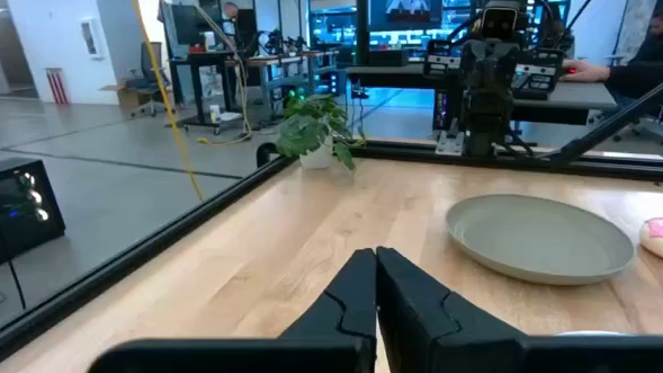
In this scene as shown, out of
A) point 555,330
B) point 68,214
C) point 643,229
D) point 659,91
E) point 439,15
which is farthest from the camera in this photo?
point 68,214

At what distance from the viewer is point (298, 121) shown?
0.70 meters

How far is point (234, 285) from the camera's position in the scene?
40.1cm

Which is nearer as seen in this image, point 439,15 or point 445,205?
point 445,205

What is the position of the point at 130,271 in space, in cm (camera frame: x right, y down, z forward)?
(-23.8, 10.0, 42.9)

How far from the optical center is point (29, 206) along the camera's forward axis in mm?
2220

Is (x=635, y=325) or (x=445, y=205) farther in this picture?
(x=445, y=205)

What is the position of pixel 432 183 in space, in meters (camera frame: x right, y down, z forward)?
(0.184, -0.006, 0.659)

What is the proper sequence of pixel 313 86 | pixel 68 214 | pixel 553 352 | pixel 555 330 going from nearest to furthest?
pixel 553 352 < pixel 555 330 < pixel 68 214 < pixel 313 86

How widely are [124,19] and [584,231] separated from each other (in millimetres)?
6174

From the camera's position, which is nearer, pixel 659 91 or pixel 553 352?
pixel 553 352

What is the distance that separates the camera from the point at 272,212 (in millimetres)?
571

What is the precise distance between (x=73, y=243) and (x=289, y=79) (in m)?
2.99

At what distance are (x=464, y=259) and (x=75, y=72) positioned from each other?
20.990ft

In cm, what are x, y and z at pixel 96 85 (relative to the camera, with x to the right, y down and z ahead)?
(-342.1, -147.4, 533.3)

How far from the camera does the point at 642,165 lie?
67.1 cm

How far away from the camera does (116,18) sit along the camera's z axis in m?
5.10

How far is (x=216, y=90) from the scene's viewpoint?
14.913ft

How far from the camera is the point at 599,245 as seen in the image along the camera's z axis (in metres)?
0.43

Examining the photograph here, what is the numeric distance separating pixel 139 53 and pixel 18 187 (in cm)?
385.5

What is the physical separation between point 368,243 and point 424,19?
1.40 m

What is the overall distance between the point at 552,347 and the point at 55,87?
6.79 metres

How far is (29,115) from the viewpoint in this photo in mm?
5366
